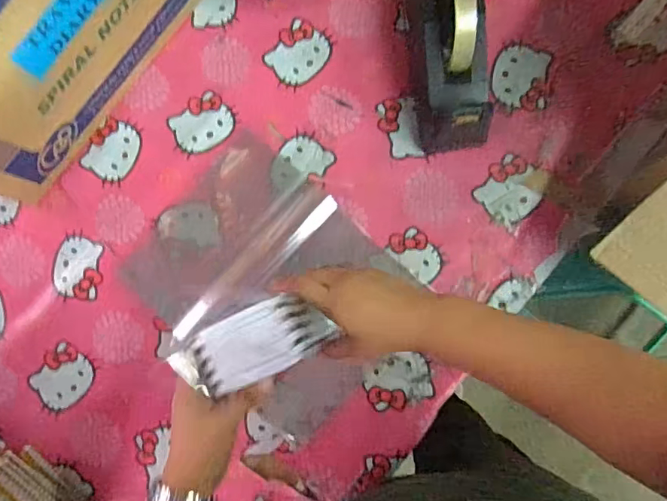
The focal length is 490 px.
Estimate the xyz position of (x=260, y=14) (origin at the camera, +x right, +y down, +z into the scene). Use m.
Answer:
(-0.097, -0.307, 0.657)

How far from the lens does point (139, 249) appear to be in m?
0.626

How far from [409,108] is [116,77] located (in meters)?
0.366

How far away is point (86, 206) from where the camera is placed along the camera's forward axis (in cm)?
63.8

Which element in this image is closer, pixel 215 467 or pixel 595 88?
pixel 215 467

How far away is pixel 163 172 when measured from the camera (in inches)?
25.18

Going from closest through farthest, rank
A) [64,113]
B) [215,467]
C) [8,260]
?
[215,467] < [64,113] < [8,260]

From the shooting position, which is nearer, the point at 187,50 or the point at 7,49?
the point at 7,49

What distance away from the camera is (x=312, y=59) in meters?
0.647

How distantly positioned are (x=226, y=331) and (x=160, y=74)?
0.396m

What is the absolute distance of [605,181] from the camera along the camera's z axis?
602 millimetres

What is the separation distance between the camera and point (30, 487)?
0.560m

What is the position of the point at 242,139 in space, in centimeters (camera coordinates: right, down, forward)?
(-12.0, -14.2, 64.1)

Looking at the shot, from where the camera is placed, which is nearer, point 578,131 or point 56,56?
point 56,56

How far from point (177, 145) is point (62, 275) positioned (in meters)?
0.226

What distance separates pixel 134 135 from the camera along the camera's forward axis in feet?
2.122

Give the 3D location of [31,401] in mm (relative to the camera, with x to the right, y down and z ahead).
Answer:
(-389, 196, 611)

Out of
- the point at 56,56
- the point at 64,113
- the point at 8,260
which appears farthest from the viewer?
the point at 8,260

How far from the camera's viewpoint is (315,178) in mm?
631

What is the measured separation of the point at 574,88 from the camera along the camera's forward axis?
0.622 metres

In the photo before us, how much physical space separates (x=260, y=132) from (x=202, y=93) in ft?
0.309

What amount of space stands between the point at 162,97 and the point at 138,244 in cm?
19.6

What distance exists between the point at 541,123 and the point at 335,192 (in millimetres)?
264
